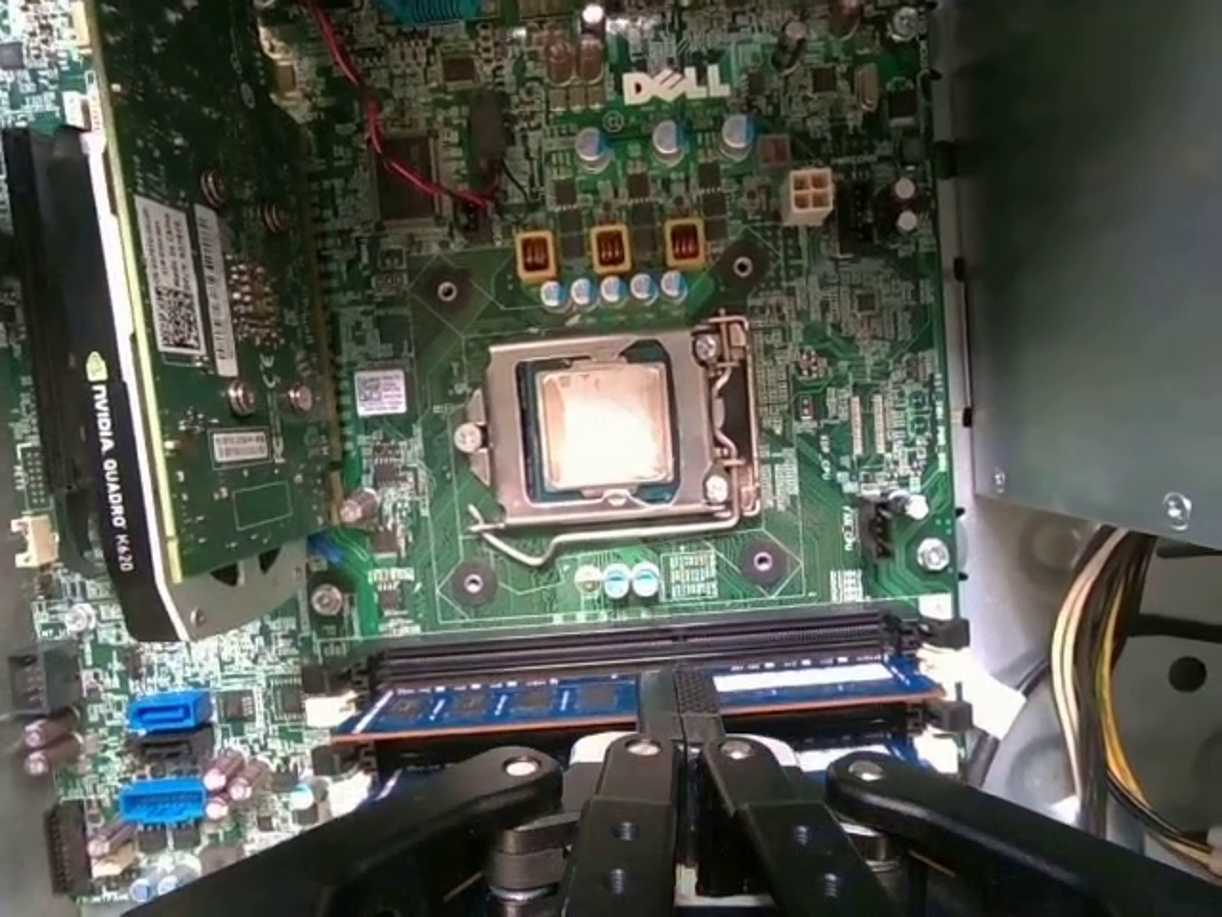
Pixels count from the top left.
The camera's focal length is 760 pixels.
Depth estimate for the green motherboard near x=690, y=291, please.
Around 19.0 centimetres.

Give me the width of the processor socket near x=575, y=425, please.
5.1 centimetres, roughly.

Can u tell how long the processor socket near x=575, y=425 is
Probably 7.3 centimetres.

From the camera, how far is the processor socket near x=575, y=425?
Close to 18.9 centimetres.

